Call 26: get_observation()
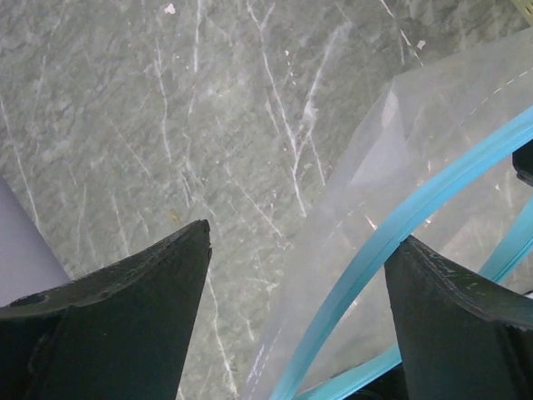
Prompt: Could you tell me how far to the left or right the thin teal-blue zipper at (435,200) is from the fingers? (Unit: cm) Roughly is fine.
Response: Around 5cm to the right.

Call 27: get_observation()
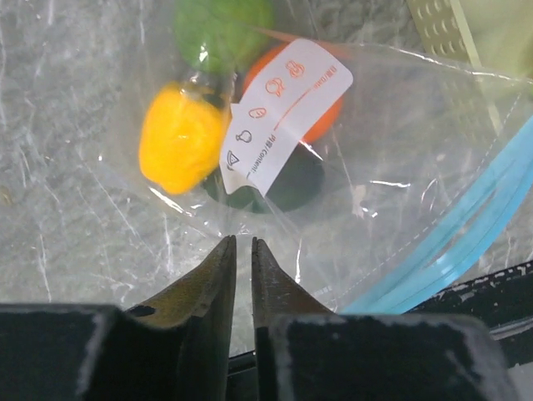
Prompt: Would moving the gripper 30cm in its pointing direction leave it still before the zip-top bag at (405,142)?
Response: nope

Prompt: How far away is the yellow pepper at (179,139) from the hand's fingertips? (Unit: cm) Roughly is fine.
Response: Approximately 15cm.

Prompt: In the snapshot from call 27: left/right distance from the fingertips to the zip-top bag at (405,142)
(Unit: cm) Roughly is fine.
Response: Something like 14cm to the right.

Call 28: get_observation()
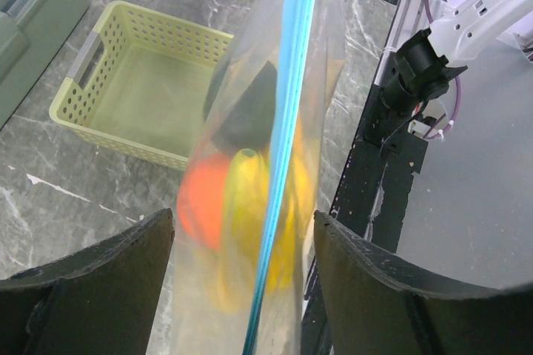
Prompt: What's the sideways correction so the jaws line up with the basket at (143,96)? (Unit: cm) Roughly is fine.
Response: 18cm to the left, roughly.

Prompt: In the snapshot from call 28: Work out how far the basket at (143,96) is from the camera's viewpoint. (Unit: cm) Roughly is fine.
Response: About 51cm from the camera.

